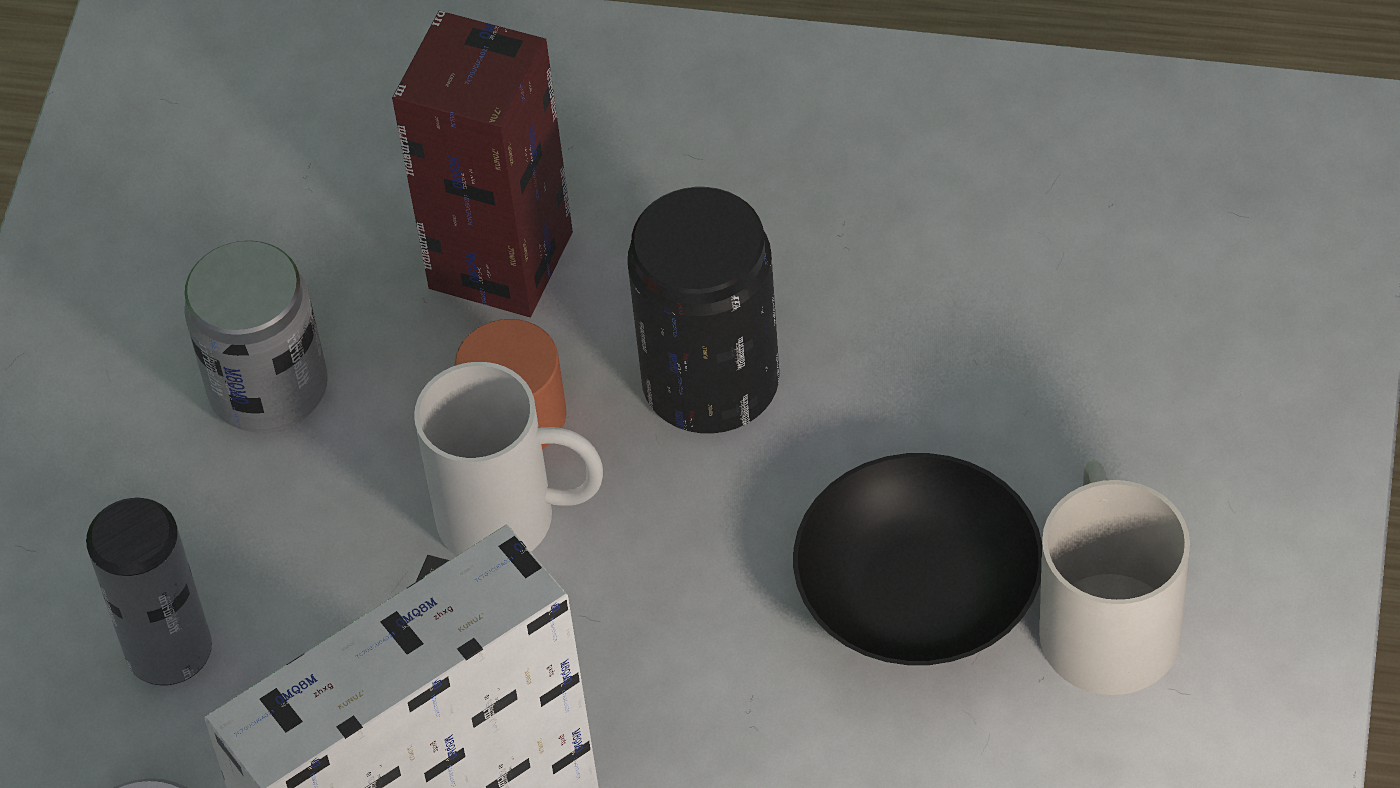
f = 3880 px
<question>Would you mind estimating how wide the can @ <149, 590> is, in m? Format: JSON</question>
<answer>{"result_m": 0.05}</answer>
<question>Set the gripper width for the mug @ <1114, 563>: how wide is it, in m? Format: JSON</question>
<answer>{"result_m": 0.08}</answer>
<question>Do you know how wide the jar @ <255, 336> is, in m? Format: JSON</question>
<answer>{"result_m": 0.07}</answer>
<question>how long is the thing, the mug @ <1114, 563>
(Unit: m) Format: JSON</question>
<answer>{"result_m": 0.13}</answer>
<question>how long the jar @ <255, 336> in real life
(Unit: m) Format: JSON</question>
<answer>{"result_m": 0.12}</answer>
